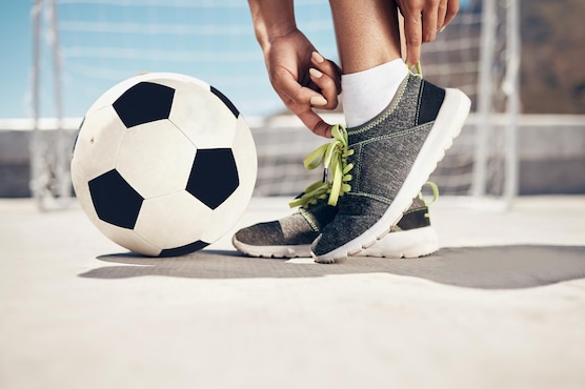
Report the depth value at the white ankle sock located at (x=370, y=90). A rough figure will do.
The white ankle sock located at (x=370, y=90) sits about 97 cm away.
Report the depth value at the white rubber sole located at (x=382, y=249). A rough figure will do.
The white rubber sole located at (x=382, y=249) sits about 101 cm away.
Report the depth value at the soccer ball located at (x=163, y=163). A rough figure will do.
The soccer ball located at (x=163, y=163) sits about 95 cm away.
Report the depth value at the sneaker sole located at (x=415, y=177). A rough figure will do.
The sneaker sole located at (x=415, y=177) sits about 95 cm away.
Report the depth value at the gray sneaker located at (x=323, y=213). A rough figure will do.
The gray sneaker located at (x=323, y=213) sits about 104 cm away.
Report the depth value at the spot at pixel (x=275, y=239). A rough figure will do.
The spot at pixel (x=275, y=239) sits about 101 cm away.
